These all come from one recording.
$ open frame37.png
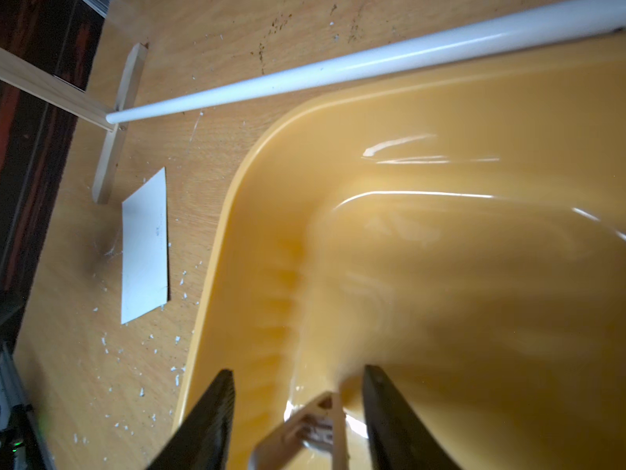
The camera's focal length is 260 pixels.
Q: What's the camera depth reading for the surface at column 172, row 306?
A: 232 millimeters
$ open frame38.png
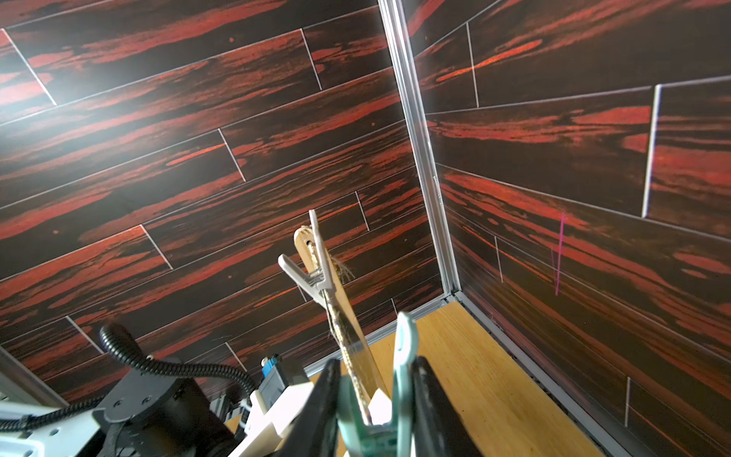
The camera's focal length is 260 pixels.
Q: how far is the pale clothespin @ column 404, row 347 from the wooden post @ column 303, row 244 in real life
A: 197 millimeters
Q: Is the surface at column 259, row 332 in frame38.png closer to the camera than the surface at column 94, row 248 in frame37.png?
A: no
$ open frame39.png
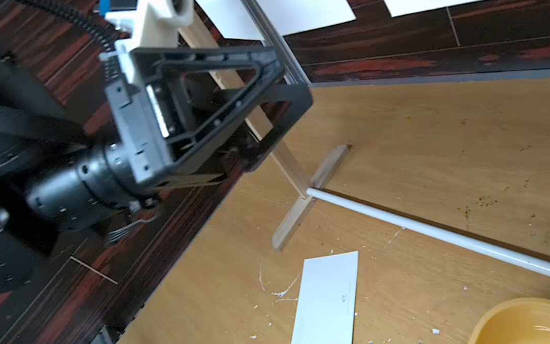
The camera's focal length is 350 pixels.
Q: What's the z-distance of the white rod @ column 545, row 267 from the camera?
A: 331 millimeters
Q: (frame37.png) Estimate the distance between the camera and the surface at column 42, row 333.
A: 398 millimeters
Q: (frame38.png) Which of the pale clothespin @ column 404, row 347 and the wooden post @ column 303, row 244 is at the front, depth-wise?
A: the pale clothespin
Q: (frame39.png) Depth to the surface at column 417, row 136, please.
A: 569 millimeters
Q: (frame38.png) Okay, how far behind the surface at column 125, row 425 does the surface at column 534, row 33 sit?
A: 74 millimeters
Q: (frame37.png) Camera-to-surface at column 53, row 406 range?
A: 332 millimeters
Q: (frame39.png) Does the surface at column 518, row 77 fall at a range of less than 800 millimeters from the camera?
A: yes
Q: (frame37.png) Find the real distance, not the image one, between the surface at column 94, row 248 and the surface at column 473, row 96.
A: 448 millimeters
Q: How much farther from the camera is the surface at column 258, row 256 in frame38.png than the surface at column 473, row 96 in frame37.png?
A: 562 millimeters
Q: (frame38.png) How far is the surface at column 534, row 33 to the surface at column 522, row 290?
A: 392 millimeters
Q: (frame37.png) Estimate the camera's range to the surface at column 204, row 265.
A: 218 millimeters
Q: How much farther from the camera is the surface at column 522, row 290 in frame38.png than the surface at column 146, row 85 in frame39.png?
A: 280 millimeters
